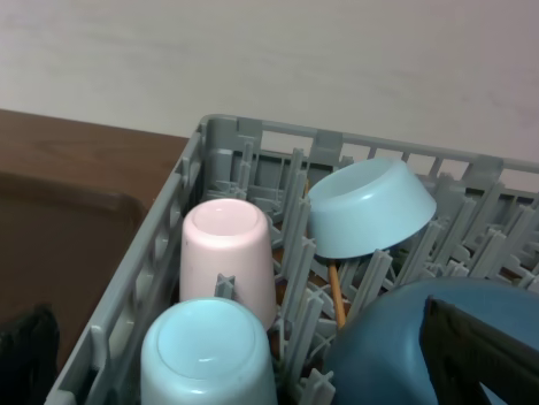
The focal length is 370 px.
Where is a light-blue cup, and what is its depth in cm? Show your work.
Pixel: (207, 365)
Edge pixels: (141, 351), (269, 351)
Span in the image = 269 - 141 = 128 px
Actual span: about 5.6 cm
Distance from the camera = focal length * actual span / span in the image = 370 * 5.6 / 128 = 16.2 cm
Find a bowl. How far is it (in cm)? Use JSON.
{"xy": [374, 204], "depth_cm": 29.6}
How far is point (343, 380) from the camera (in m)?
0.191
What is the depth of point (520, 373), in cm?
6.4
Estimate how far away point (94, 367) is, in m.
0.173
